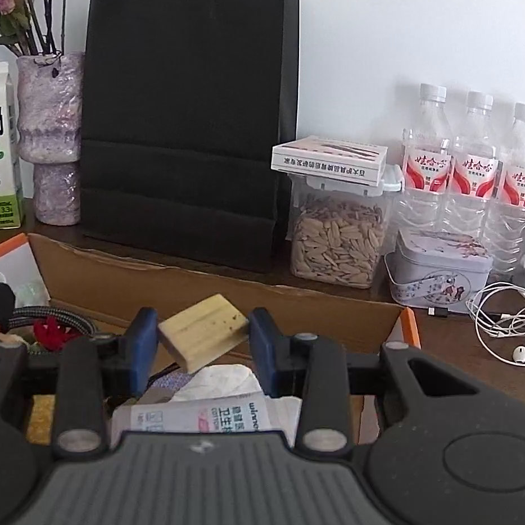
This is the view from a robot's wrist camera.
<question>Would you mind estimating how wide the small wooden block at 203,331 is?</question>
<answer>21 mm.</answer>
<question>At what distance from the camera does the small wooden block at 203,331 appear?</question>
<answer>144 mm.</answer>
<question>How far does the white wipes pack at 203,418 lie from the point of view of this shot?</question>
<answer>153 mm.</answer>
